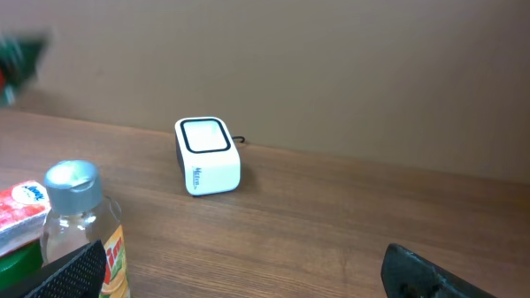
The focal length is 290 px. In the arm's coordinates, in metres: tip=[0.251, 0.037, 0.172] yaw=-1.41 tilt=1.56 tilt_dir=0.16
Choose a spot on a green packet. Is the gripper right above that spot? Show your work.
Green packet: pixel (2, 58)
Going straight down, the gripper lands: below the picture
Gap right in the picture ≈ -0.250 m
Gap up in the picture ≈ 0.229 m
Picture right, in the arm's axes = (cos(yaw), sin(yaw)) = (cos(-1.41), sin(-1.41)) = (0.160, -0.987)
Picture up, in the arm's axes = (-sin(yaw), cos(yaw)) = (0.987, 0.160)
Move = gap right · picture right + gap up · picture up = -0.250 · (0.160, -0.987) + 0.229 · (0.987, 0.160) = (0.186, 0.283) m
Goal = tip + move = (0.251, 0.037) + (0.186, 0.283) = (0.437, 0.320) m
Distance to move = √(0.186² + 0.283²) = 0.339 m
Lined up (within 0.02 m)? 0.339 ≥ 0.02, so no
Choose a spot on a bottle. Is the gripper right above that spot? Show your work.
Bottle: pixel (82, 222)
Going straight down, the gripper lands: below the picture
Gap right in the picture ≈ -0.100 m
Gap up in the picture ≈ 0.076 m
Picture right, in the arm's axes = (cos(yaw), sin(yaw)) = (cos(-1.41), sin(-1.41)) = (0.160, -0.987)
Picture up, in the arm's axes = (-sin(yaw), cos(yaw)) = (0.987, 0.160)
Move = gap right · picture right + gap up · picture up = -0.100 · (0.160, -0.987) + 0.076 · (0.987, 0.160) = (0.059, 0.111) m
Goal = tip + move = (0.251, 0.037) + (0.059, 0.111) = (0.310, 0.148) m
Distance to move = √(0.059² + 0.111²) = 0.126 m
Lined up (within 0.02 m)? 0.126 ≥ 0.02, so no
